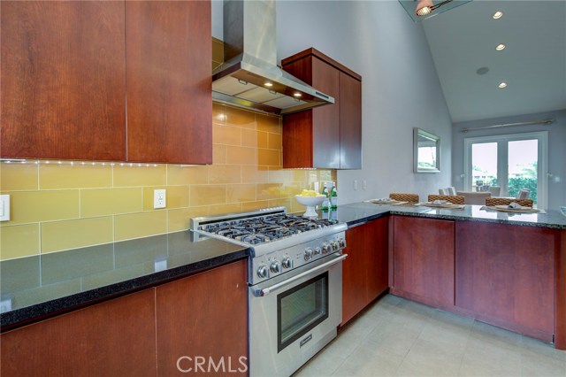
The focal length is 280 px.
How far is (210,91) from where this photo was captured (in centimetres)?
147

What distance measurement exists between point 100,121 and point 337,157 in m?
1.81

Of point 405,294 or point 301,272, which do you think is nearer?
point 301,272

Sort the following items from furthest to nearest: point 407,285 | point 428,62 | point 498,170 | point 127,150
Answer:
point 498,170 → point 428,62 → point 407,285 → point 127,150

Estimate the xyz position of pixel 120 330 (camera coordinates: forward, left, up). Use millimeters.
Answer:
(964, 565, -494)

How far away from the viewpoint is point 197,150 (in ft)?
4.65

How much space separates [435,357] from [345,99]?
210 centimetres

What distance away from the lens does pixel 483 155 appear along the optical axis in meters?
7.04

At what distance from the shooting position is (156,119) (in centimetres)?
125

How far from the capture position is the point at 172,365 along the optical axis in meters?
1.10

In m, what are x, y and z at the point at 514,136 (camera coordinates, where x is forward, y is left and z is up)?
(6.63, -5.54, 1.24)

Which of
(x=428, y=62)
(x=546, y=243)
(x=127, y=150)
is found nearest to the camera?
(x=127, y=150)

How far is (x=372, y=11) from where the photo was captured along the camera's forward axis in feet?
12.4

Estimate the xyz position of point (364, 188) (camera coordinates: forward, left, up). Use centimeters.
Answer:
(358, -106, -1)

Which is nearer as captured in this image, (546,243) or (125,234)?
(125,234)

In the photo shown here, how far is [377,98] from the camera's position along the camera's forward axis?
3.91 m

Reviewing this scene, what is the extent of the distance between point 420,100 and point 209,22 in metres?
4.98

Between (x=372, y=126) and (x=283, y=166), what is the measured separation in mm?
1962

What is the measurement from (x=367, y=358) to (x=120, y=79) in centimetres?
213

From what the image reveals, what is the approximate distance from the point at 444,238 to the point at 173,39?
2415 mm

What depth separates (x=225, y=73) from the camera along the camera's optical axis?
152cm

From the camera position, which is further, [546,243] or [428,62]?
[428,62]

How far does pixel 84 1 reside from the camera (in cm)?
104
